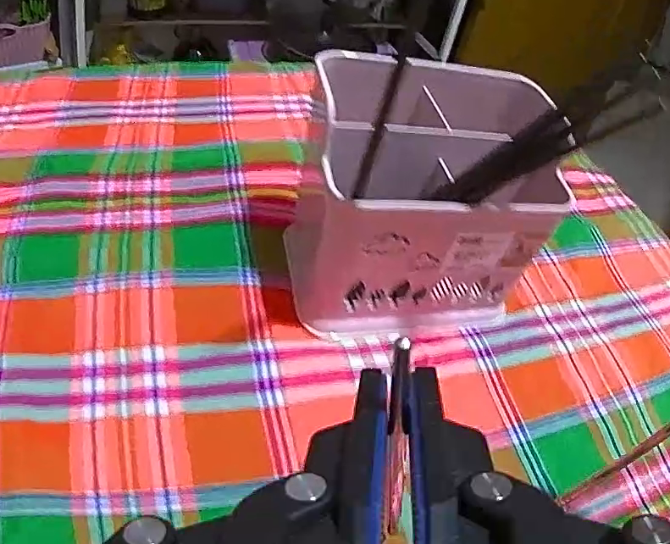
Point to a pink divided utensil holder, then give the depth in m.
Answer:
(428, 252), 0.280 m

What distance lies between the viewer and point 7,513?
8.02 inches

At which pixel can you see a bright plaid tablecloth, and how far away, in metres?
[63,302], 0.292 metres

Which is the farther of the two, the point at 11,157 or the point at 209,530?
the point at 11,157

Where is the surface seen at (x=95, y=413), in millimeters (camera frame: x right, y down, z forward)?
(-130, 76, 252)

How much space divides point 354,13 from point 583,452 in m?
1.52

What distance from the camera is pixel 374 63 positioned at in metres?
0.28

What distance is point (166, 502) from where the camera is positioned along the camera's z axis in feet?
0.76

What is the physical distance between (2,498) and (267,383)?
16.5cm

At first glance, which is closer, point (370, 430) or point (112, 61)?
point (370, 430)

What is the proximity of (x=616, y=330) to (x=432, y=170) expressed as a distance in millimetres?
201

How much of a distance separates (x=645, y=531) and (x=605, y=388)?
0.30 meters

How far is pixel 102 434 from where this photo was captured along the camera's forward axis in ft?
0.80

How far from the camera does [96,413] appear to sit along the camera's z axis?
0.826ft

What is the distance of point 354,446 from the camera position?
91 mm

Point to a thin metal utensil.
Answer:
[400, 358]

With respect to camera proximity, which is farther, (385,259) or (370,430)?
(385,259)

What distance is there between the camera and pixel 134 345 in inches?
11.18

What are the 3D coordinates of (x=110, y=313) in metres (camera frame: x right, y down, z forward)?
(-0.136, 0.026, 0.293)

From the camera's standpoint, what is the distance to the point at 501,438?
287 millimetres
